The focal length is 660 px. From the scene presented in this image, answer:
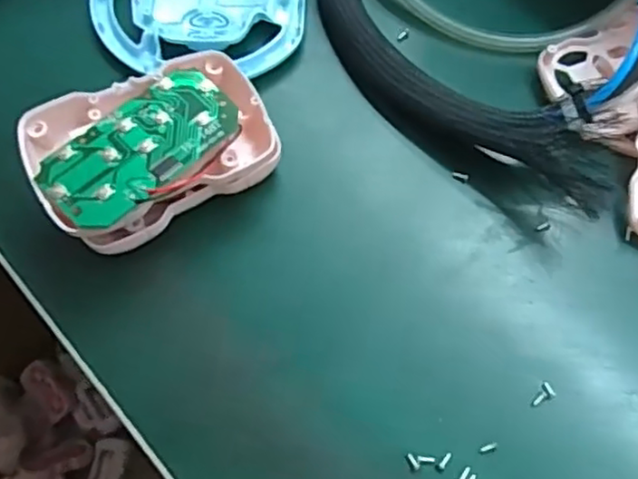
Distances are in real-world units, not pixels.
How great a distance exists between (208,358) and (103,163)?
3.37 inches

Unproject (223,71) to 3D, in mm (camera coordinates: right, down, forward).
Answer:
(-40, -71, 279)

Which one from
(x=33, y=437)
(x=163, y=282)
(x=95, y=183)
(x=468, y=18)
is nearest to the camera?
(x=95, y=183)

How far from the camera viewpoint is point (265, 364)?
0.269m

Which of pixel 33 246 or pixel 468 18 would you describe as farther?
pixel 468 18

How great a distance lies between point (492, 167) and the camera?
0.954 ft

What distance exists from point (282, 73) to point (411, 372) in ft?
0.505

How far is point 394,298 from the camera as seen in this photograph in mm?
272

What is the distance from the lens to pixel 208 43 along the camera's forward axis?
316 mm

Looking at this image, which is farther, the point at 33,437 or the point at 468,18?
the point at 33,437

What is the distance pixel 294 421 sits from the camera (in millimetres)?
256

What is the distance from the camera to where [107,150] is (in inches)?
9.96

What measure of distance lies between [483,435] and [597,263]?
91 millimetres

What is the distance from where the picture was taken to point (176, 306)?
0.274m

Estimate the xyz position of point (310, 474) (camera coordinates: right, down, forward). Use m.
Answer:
(-0.003, 0.086, 0.245)

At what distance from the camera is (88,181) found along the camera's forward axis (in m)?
0.248

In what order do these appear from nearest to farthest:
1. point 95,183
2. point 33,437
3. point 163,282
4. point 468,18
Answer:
point 95,183 < point 163,282 < point 468,18 < point 33,437

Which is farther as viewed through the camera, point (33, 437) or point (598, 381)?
point (33, 437)

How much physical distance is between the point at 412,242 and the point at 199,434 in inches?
4.49

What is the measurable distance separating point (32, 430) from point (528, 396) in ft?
2.858

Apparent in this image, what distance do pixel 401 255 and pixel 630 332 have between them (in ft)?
0.327

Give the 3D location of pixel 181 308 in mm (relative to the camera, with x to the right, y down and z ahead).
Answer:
(-56, 28, 274)

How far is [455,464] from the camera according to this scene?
241 millimetres
